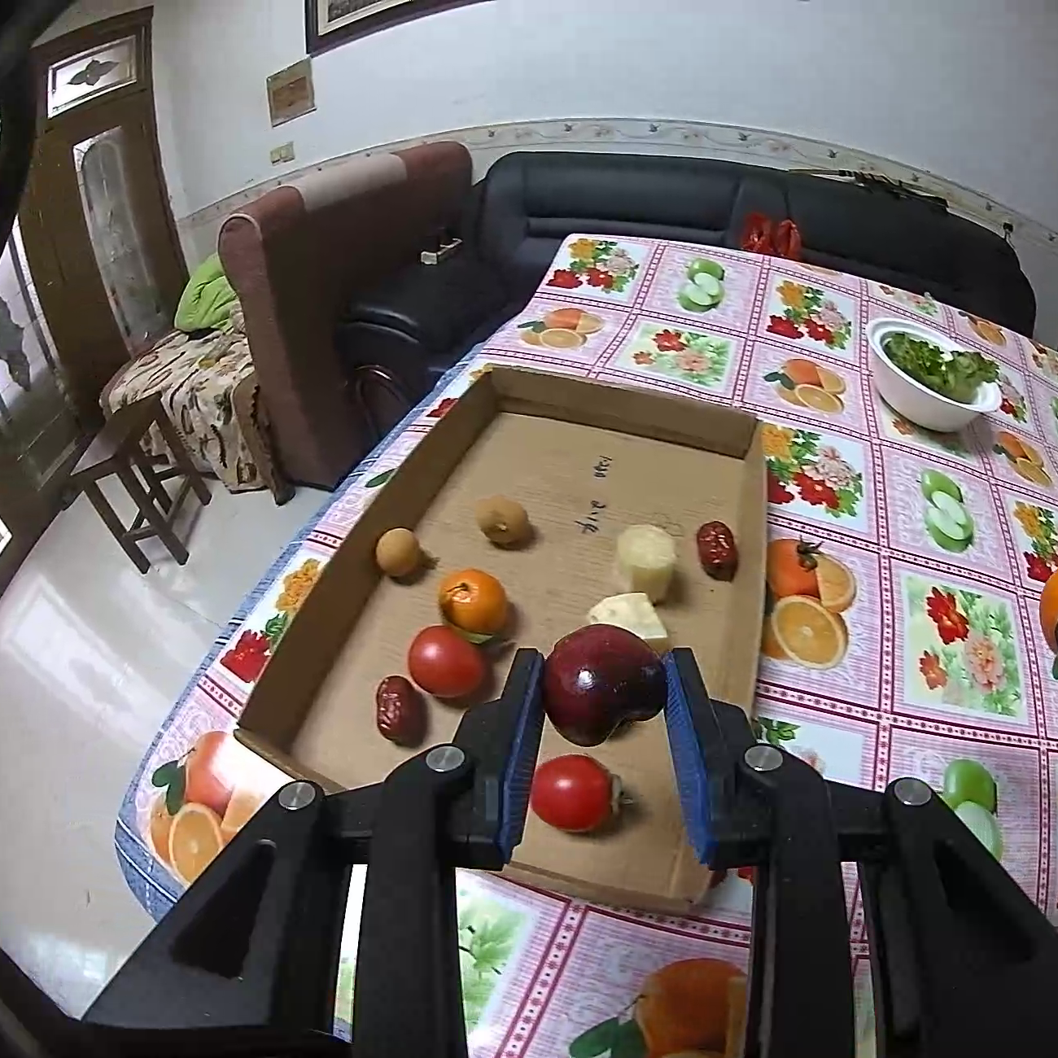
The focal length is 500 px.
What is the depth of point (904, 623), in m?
0.260
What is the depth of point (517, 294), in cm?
143.6
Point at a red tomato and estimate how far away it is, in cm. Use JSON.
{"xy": [574, 792], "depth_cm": 17.2}
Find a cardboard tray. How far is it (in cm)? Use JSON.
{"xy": [618, 403], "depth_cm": 35.0}
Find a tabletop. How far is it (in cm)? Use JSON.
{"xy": [954, 522], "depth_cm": 31.5}
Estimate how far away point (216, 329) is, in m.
1.574
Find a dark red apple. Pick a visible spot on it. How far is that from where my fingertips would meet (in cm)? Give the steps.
Where the fingertips would meet: at (602, 665), depth: about 13.1 cm
Dark red apple: at (604, 684), depth: about 10.7 cm
Ahead = object depth - fingertip depth = 10.7 - 13.1 = -2.4 cm
Right of the fingertips: about 0.0 cm
Down from the fingertips: about -0.2 cm
Straight-line distance = sqrt(ahead^2 + right^2 + down^2) = sqrt((-2.4)^2 + 0.0^2 + (-0.2)^2) = 2.4 cm
